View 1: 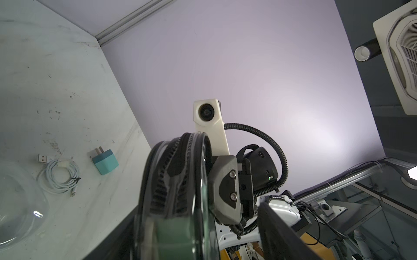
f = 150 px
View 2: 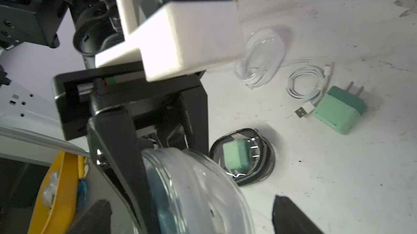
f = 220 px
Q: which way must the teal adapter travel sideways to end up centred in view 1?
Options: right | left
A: right
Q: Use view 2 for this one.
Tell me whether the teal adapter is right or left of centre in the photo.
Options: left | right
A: right
